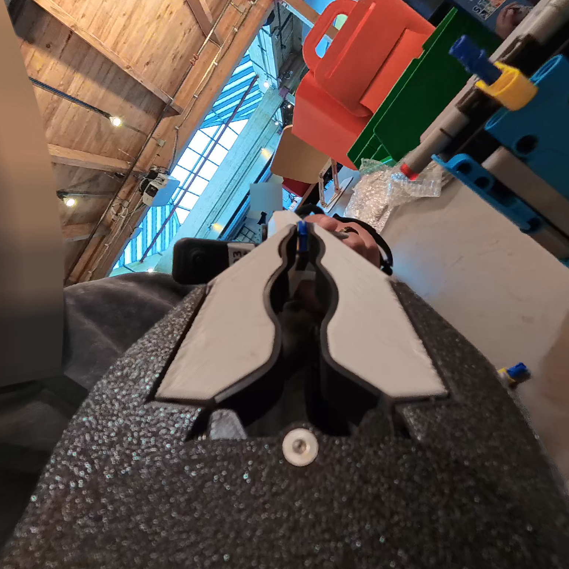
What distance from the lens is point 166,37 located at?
3.76 meters

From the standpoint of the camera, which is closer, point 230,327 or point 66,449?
point 66,449

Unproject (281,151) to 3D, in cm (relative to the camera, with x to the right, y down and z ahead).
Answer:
(-1.0, -54.8, 116.8)

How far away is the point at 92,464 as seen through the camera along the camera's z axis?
59 mm

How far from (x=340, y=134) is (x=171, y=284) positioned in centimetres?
56.2

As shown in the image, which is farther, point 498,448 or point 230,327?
point 230,327

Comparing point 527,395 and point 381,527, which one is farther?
point 527,395

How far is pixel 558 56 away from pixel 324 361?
0.10 meters

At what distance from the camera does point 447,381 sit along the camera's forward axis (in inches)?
2.61

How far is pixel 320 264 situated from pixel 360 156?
0.61 m

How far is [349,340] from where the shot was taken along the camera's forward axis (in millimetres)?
77

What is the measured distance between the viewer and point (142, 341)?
0.08 metres

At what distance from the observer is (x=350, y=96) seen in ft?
1.98

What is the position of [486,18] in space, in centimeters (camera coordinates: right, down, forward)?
(27.1, -35.8, 34.9)

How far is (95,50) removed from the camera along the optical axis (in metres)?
3.09

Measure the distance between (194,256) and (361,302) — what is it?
0.23 metres

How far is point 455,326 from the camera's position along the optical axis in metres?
0.20

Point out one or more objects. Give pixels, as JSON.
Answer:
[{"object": "small blue pin", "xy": [301, 236]}, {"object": "crumpled plastic bag", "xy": [384, 193]}]
